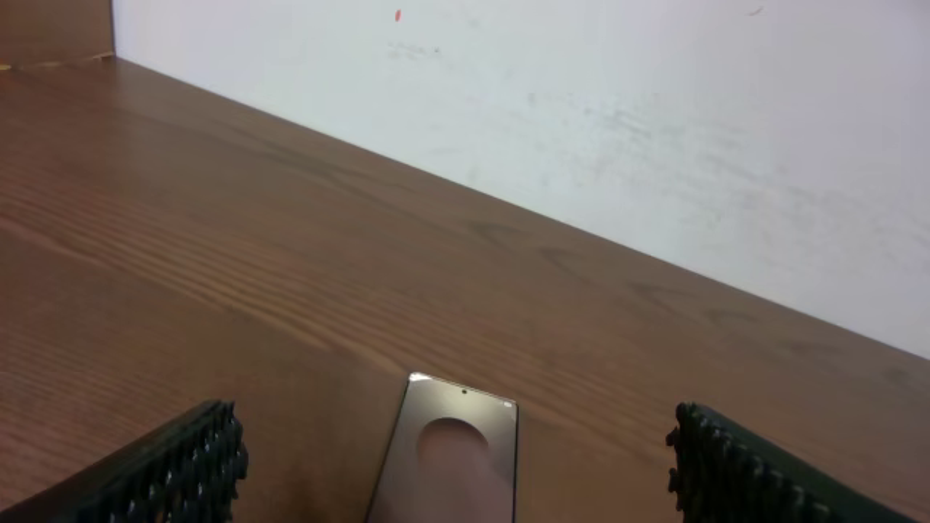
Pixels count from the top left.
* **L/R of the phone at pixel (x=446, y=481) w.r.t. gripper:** left
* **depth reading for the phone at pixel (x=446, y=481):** 10.4 in
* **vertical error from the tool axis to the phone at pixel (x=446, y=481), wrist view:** down by 6.1 in
